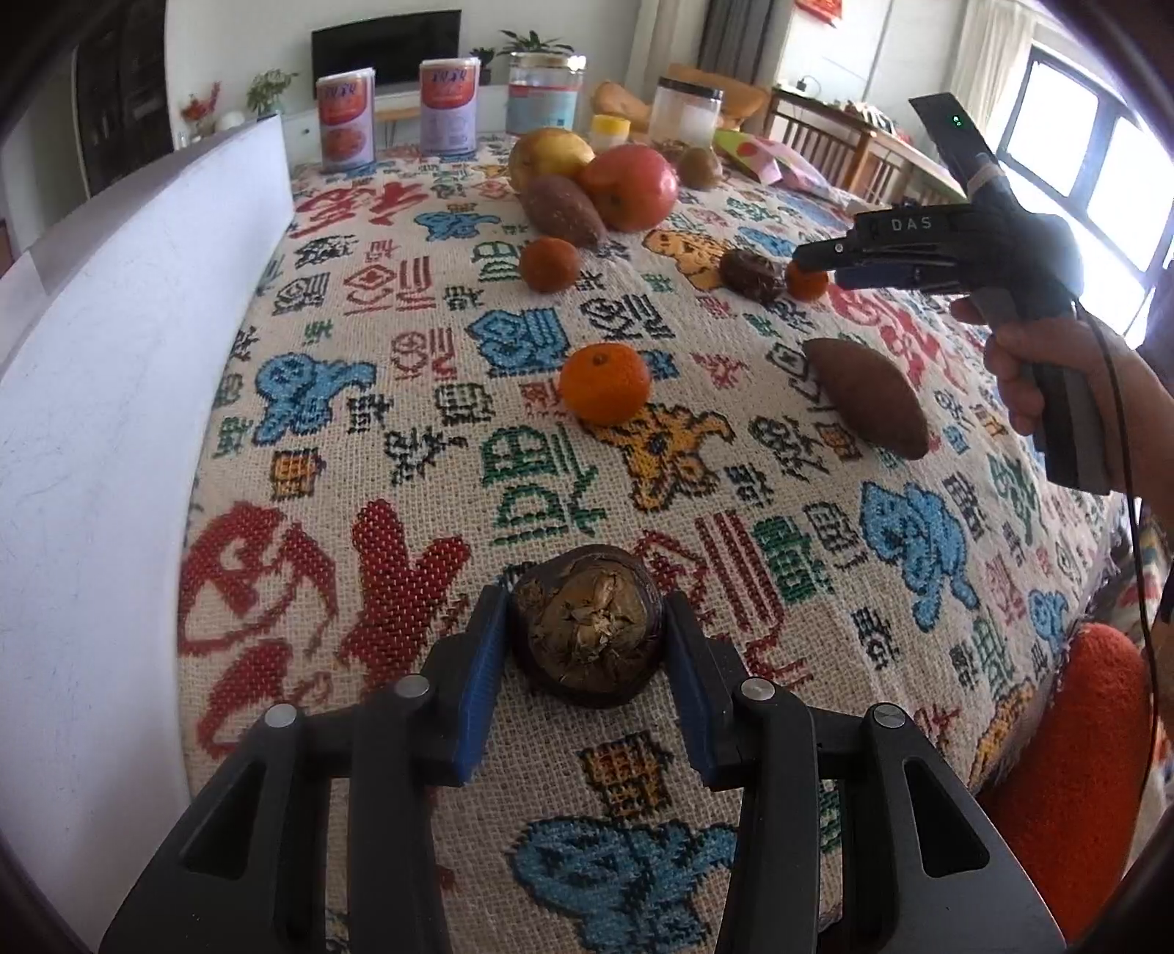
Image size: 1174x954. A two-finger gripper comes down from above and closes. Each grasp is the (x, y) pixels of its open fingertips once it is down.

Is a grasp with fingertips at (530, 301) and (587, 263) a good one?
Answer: Yes

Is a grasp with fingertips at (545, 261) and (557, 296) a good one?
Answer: Yes

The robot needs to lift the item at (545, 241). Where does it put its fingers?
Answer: [[481, 263], [618, 299]]

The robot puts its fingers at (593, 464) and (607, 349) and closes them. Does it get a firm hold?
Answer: Yes

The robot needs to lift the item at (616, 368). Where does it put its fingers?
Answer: [[557, 369], [652, 430]]

